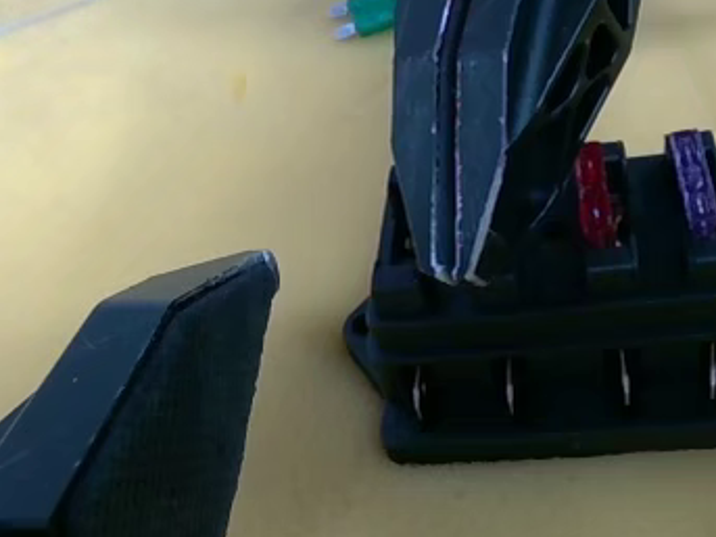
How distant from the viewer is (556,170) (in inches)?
4.20

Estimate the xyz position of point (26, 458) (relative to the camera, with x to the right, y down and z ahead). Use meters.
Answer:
(-0.024, 0.014, 0.066)

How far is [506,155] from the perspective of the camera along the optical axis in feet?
0.312

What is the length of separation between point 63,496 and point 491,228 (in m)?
0.057

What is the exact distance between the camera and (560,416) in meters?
0.131

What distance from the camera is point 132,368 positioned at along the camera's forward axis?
72mm

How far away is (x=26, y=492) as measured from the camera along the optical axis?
0.063 m

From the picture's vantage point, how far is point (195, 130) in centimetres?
20.4

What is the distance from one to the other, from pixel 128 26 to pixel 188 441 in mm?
182

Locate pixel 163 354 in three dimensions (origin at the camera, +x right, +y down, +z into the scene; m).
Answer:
(-0.017, 0.007, 0.076)

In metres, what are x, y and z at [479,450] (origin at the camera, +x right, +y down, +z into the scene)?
(0.020, 0.029, 0.133)

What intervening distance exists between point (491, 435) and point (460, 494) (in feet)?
0.040

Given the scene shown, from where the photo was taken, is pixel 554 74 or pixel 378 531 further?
pixel 378 531

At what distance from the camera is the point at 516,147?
96mm

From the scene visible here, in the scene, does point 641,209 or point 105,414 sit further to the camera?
point 641,209

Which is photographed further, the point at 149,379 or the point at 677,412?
the point at 677,412

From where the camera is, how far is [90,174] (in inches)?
7.94

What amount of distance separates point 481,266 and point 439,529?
0.172 feet

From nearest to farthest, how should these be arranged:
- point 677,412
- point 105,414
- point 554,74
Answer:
point 105,414
point 554,74
point 677,412

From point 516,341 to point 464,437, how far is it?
1.8cm

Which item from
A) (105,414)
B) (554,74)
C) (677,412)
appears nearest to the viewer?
(105,414)

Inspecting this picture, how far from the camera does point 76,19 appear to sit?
242mm

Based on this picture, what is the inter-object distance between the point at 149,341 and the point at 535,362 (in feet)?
0.243
